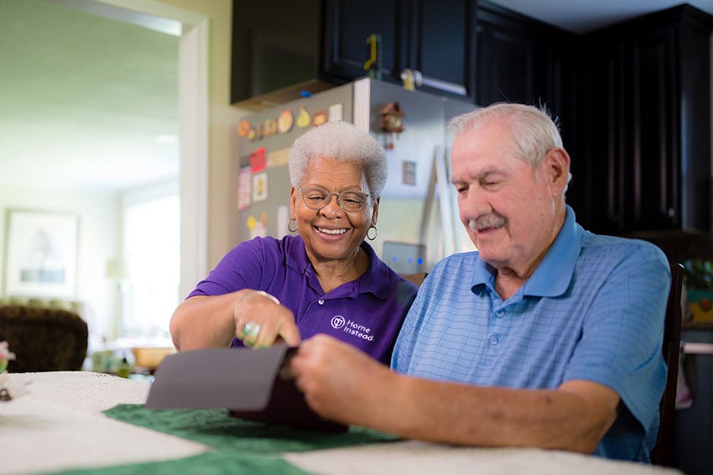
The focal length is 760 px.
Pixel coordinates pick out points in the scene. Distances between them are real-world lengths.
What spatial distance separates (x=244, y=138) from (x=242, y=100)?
0.17 m

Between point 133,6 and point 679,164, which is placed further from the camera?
point 679,164

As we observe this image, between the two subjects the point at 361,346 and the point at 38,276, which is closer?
the point at 361,346

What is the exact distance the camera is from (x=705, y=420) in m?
3.44

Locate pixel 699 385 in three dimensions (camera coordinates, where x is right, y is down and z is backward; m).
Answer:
(1.56, 0.68, -3.48)

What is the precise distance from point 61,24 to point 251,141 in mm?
1679

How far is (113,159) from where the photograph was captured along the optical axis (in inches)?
327

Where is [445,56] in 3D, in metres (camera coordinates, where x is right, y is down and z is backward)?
(0.42, -0.85, -3.60)

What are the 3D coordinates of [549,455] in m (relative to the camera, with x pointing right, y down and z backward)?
(0.19, 0.21, -0.75)

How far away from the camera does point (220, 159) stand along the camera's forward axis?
3.52 meters

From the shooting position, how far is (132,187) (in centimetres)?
1016

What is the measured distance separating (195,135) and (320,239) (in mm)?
1962

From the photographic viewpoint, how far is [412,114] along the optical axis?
3076mm

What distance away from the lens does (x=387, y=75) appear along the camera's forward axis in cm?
336

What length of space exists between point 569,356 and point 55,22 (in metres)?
4.01

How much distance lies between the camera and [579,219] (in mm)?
4582

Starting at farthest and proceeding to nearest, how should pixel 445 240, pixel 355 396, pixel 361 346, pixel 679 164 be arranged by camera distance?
pixel 679 164, pixel 445 240, pixel 361 346, pixel 355 396

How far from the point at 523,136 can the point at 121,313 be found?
9.83 metres

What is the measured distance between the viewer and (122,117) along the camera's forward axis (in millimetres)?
6535

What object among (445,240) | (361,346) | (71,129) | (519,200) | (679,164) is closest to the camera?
(519,200)

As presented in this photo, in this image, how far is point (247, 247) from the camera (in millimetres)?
1658

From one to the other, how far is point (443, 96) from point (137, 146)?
193 inches

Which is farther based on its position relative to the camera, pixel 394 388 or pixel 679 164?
pixel 679 164
